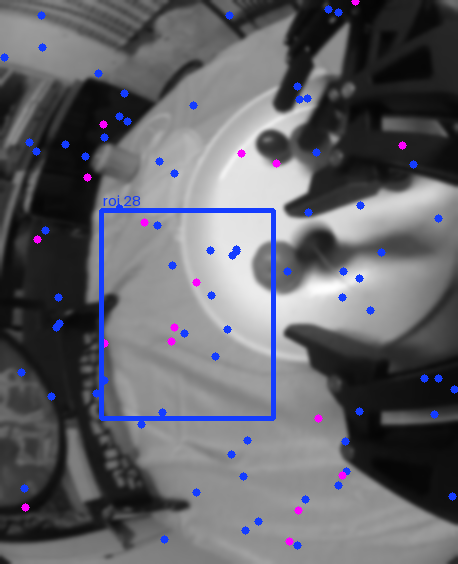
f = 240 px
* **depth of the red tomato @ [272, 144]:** 19 cm.
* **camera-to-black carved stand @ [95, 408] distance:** 32 cm.
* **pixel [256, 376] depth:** 20 cm.
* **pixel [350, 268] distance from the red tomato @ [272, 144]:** 13 cm.
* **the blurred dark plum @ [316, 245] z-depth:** 18 cm.
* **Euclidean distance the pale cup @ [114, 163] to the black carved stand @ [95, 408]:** 45 cm.
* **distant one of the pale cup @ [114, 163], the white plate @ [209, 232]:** The pale cup.
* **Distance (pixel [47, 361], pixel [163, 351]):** 87 cm.
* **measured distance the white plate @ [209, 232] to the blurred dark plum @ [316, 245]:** 11 cm.
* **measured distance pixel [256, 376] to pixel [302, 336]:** 11 cm.
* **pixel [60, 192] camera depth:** 83 cm.
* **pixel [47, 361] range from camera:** 77 cm.
